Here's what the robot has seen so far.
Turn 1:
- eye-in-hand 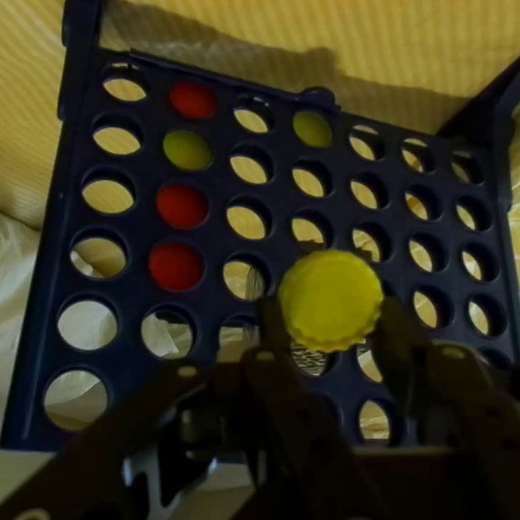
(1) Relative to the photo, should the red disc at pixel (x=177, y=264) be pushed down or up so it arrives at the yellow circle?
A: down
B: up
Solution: B
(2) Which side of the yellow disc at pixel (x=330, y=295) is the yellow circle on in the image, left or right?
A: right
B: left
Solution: B
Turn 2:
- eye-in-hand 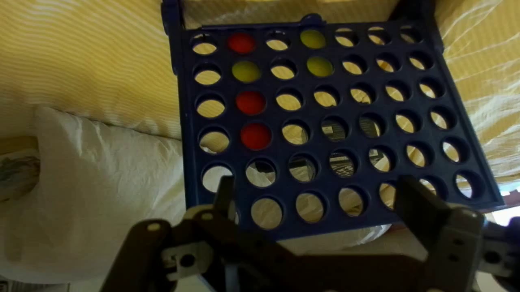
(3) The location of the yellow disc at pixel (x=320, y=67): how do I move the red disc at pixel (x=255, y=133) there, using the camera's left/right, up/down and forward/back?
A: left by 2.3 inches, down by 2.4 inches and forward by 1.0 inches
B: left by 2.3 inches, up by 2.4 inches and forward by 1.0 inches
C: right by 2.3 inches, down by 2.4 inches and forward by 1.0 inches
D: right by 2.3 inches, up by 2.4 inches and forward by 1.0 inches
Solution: D
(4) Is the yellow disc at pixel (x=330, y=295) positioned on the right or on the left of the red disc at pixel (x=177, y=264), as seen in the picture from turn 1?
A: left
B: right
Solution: B
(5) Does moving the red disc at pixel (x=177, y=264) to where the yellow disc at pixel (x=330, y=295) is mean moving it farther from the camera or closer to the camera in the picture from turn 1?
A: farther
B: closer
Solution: B
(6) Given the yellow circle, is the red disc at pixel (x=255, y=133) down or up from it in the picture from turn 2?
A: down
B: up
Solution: A
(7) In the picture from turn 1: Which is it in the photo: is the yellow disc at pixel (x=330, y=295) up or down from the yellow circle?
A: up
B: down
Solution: B
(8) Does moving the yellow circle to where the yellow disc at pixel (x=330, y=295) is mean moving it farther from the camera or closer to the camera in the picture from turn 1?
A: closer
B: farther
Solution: A
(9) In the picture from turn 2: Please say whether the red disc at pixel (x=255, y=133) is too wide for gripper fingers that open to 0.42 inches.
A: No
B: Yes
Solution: B
